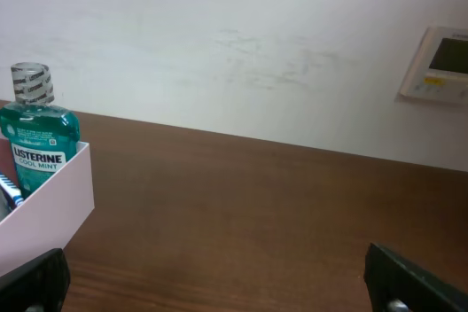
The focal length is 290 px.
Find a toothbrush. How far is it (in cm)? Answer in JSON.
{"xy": [5, 183], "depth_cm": 31.9}
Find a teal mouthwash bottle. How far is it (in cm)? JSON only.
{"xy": [38, 124], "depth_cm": 27.7}
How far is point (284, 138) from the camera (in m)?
0.622
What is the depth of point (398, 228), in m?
0.411
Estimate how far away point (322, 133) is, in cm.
60.9
